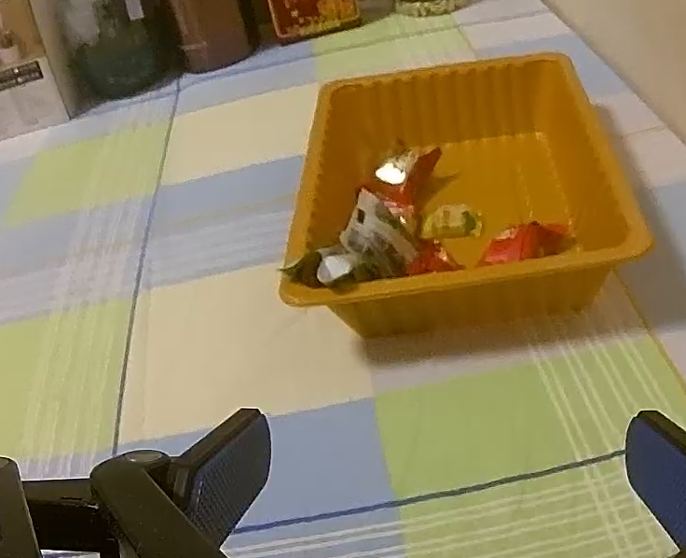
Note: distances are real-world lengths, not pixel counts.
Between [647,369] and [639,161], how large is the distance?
0.705 ft

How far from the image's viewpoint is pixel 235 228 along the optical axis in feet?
1.866

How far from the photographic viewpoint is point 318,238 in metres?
0.444

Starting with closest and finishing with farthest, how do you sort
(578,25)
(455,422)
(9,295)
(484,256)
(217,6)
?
(455,422)
(484,256)
(9,295)
(578,25)
(217,6)

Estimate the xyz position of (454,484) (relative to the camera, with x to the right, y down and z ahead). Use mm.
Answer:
(56, 108, 354)

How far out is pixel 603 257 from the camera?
36.1 centimetres

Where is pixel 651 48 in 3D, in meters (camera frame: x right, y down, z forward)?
(0.265, -0.203, 0.544)

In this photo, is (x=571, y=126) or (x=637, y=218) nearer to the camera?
(x=637, y=218)

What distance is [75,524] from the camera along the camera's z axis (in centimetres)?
8.8

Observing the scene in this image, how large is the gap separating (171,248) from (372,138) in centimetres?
19.4

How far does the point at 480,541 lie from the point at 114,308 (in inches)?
13.18

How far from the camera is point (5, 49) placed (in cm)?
73.7

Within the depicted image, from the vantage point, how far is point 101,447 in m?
0.427

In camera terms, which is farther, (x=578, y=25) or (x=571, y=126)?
(x=578, y=25)

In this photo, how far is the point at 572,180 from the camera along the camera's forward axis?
48.6cm

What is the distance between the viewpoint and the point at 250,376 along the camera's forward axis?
0.445m

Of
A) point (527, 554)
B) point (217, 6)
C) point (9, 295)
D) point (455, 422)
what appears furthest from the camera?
point (217, 6)

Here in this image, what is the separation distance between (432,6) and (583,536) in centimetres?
66.5

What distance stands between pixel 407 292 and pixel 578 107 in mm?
214

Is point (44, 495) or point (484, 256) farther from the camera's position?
point (484, 256)

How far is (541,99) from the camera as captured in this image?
55.7 cm

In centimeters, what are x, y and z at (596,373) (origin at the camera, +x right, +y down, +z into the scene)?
(14.5, 5.6, 38.3)

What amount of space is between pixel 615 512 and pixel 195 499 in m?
0.281
